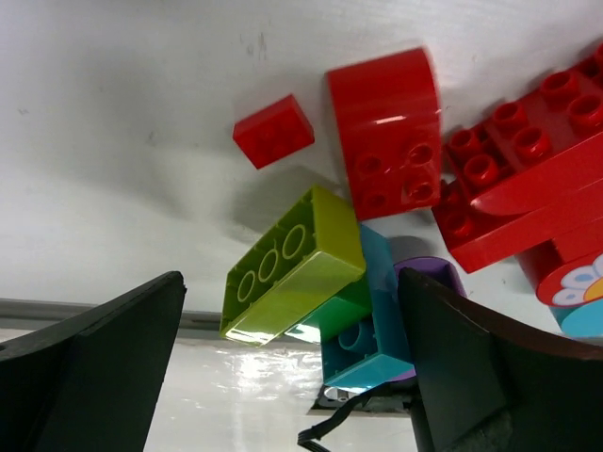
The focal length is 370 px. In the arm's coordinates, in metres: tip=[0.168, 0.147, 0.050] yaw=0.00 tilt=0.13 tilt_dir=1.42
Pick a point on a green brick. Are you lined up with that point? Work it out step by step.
Green brick: pixel (308, 256)
Where the gripper would land: (290, 276)
Offset right in the picture: about 0.007 m
Offset up in the picture: about 0.033 m
Picture right, in the arm's axes = (cos(yaw), sin(yaw)) = (cos(0.00), sin(0.00)) = (1.000, 0.000)
Picture up, in the arm's axes = (-sin(yaw), cos(yaw)) = (0.000, 1.000)
Move = offset right * picture right + offset up * picture up = 0.007 * (1.000, 0.000) + 0.033 * (0.000, 1.000) = (0.007, 0.033) m
New position = tip + move = (0.168, 0.147) + (0.007, 0.033) = (0.175, 0.180) m
Distance to move = sqrt(0.007^2 + 0.033^2) = 0.034 m
Lined up (within 0.02 m)? 0.034 >= 0.02, so no
